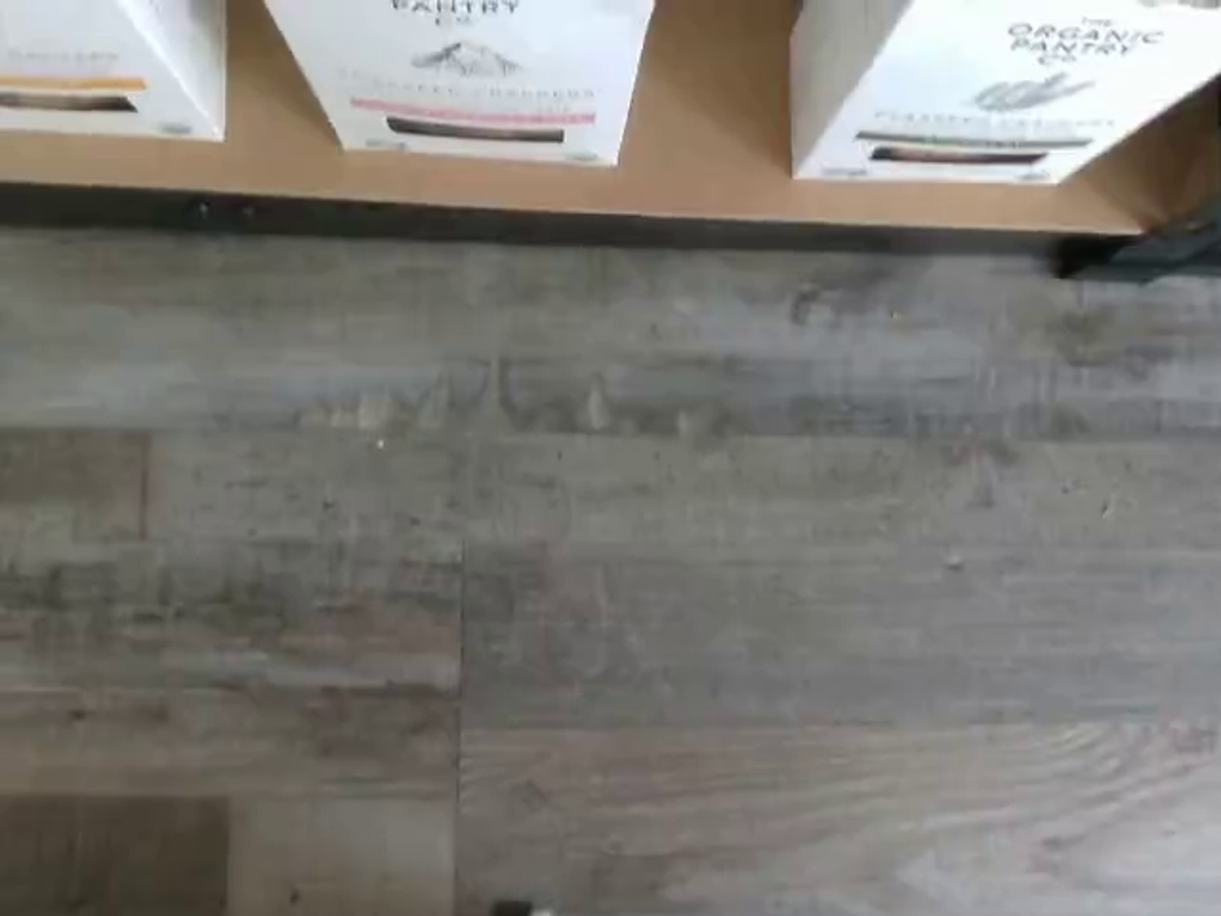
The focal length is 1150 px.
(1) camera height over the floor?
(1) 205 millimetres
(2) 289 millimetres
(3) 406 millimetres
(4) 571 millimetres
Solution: (4)
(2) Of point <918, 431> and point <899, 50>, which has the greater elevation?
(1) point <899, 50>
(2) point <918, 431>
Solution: (1)
